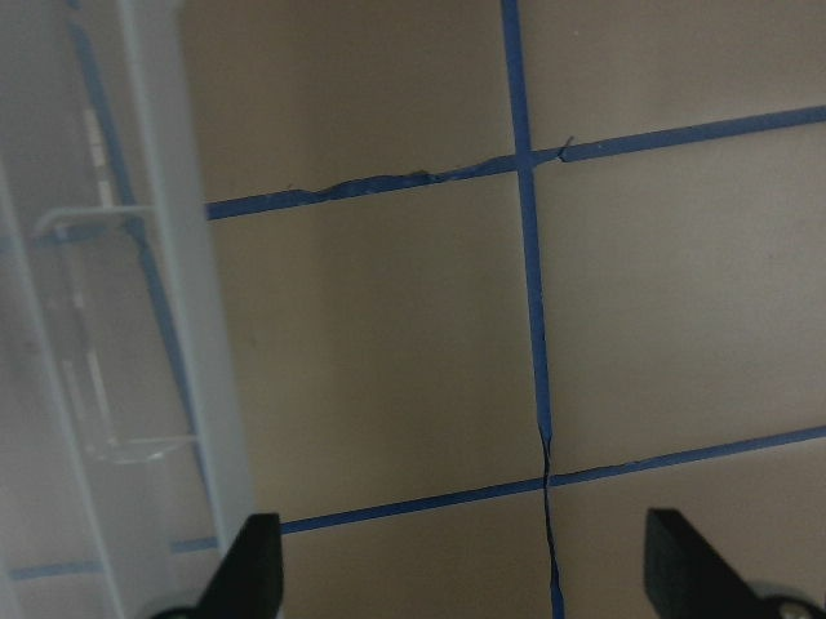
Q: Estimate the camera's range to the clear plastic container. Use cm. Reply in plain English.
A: 41.6cm or so.
